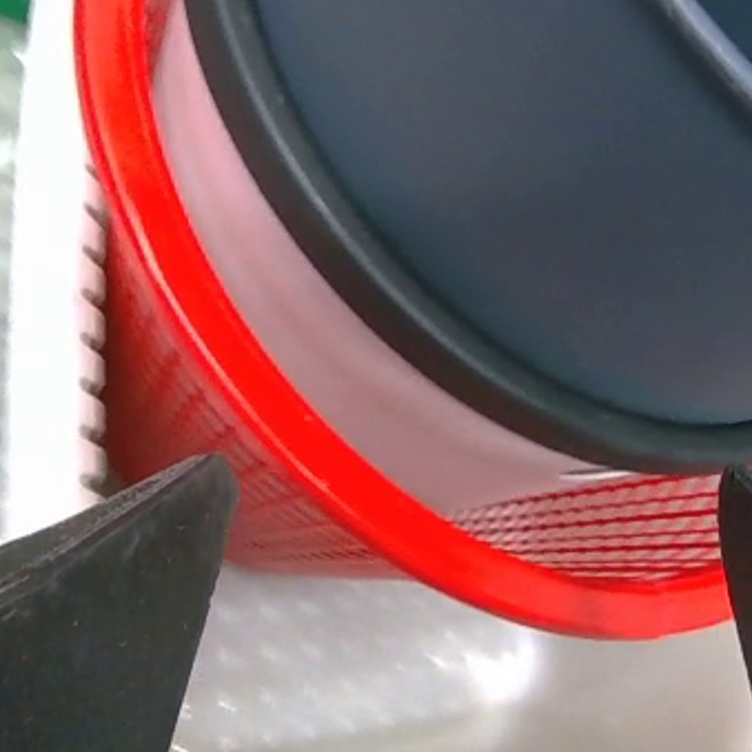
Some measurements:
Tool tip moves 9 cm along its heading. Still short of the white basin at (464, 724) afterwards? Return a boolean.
false
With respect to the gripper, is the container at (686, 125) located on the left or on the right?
right
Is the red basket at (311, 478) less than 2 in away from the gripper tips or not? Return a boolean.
true
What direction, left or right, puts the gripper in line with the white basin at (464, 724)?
left
